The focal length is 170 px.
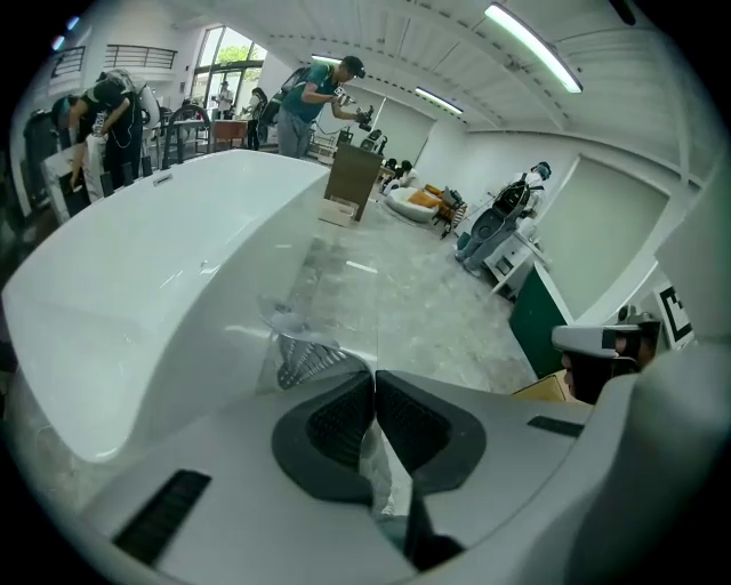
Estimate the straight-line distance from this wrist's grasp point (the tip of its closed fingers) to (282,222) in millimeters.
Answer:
521

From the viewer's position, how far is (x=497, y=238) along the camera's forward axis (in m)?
1.89

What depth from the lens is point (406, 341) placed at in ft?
3.26

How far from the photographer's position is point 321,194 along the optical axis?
102.9 cm

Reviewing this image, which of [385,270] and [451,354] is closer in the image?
[451,354]

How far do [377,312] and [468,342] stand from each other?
0.78 metres

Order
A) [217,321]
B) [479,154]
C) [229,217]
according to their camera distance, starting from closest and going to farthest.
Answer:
1. [217,321]
2. [229,217]
3. [479,154]

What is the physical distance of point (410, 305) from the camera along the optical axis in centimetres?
123.3

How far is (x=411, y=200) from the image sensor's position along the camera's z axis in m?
2.86

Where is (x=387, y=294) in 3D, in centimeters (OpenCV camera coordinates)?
(16.0, 5.0, 123.1)

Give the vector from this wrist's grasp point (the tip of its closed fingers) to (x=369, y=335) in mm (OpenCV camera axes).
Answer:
(13, 213, 822)

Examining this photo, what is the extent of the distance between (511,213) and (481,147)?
3106mm

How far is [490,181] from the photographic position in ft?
9.36

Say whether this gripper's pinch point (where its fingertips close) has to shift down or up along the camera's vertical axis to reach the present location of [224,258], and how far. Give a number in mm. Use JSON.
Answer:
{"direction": "up", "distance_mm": 103}

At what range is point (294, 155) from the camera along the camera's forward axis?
57.25 inches

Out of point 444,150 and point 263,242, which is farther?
point 444,150

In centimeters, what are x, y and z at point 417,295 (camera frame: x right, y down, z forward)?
(41.7, 6.5, 135.1)

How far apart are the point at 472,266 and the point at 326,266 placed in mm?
2068

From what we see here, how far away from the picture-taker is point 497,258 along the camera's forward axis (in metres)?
2.11

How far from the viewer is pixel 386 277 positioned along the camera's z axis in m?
1.37

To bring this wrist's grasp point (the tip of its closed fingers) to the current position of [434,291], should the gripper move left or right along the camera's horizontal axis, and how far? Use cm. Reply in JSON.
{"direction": "right", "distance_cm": 61.0}

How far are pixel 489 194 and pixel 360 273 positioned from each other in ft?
10.75

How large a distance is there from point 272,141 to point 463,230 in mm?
5247

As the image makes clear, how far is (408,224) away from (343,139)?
3.42 m

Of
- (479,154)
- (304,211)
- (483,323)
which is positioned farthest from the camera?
(479,154)

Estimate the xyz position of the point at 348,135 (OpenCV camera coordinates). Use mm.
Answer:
(-435, -3975, 3631)

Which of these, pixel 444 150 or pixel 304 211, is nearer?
pixel 304 211
